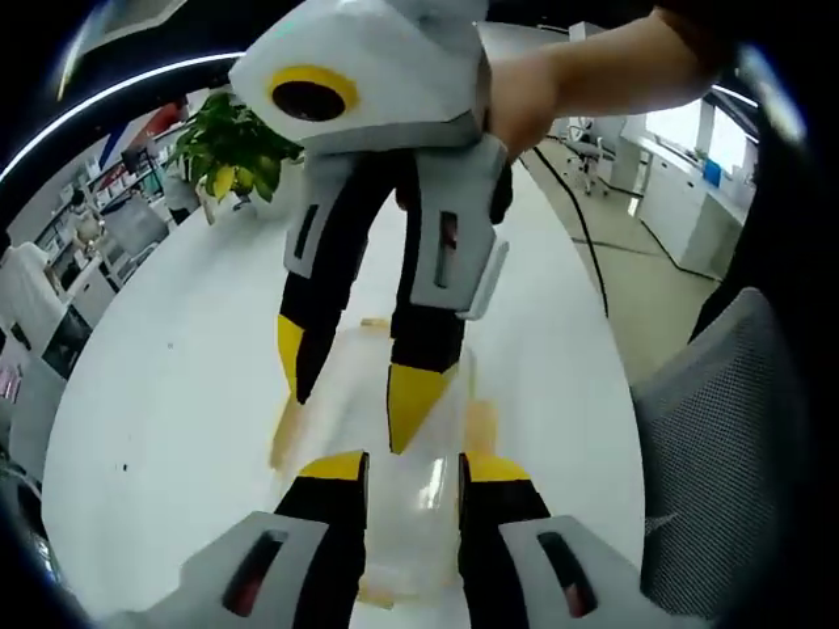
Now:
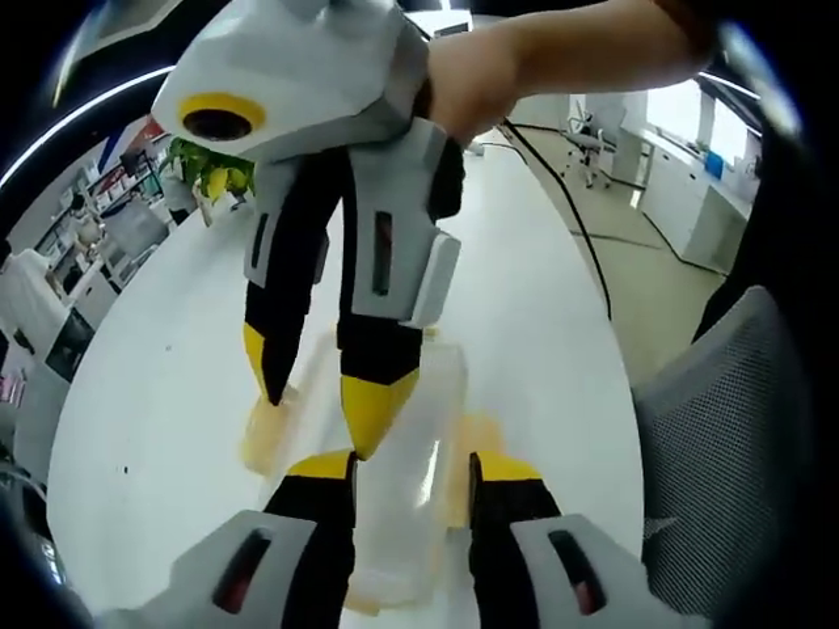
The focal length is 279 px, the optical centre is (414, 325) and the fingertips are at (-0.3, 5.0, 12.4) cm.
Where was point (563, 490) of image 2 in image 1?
[558, 489]
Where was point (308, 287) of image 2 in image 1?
[349, 283]
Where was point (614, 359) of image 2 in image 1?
[612, 360]
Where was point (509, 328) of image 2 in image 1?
[513, 330]
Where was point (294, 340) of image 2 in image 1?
[330, 334]
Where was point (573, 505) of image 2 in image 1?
[564, 505]
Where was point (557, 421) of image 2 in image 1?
[559, 420]
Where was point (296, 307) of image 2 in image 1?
[336, 301]
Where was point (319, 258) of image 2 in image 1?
[359, 256]
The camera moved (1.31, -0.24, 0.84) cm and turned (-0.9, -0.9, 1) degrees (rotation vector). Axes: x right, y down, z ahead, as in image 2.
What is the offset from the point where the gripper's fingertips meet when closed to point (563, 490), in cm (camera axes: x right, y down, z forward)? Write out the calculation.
Match in image 1: (558, 489)
Lens distortion: too large to triangulate
Depth ≈ 16.6 cm
Right of the camera ≈ 11.6 cm
Down from the camera ≈ 13.0 cm
From the fingertips = (right, down, depth) − fingertips = (11.6, 13.0, 16.6) − (-0.3, 5.0, 12.4) = (11.9, 8.0, 4.2) cm
Between the fingers? no
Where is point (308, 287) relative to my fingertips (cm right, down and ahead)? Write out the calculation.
Match in image 1: (349, 283)
Lens distortion: too large to triangulate
Depth ≈ 13.4 cm
Right of the camera ≈ -5.4 cm
Down from the camera ≈ -1.9 cm
From the fingertips = (right, down, depth) − fingertips = (-5.4, -1.9, 13.4) − (-0.3, 5.0, 12.4) = (-5.1, -6.9, 1.0) cm
Between the fingers? no
